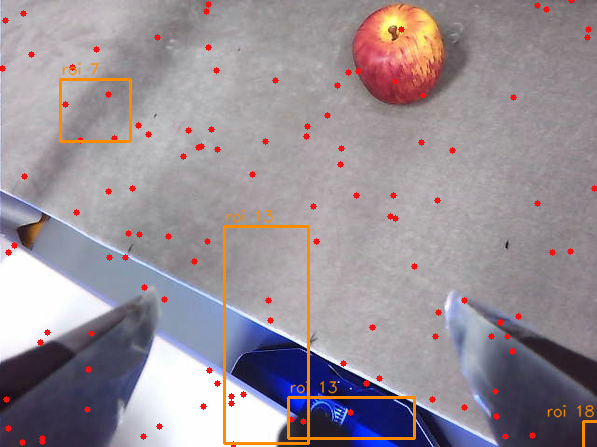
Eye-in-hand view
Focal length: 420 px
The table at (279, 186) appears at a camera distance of 39.2 centimetres.
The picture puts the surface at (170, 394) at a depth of 36.4 centimetres.
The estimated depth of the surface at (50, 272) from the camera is 46.4 centimetres.
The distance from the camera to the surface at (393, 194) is 35.1 centimetres.
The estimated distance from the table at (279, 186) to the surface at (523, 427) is 31.4 centimetres.
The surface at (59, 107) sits 55.1 centimetres from the camera.
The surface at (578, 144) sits 31.4 centimetres from the camera.
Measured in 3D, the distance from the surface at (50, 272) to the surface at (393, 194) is 37.9 centimetres.
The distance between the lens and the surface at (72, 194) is 48.6 centimetres.
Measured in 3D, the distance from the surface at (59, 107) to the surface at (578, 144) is 58.2 centimetres.
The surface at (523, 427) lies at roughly 9.8 centimetres from the camera.
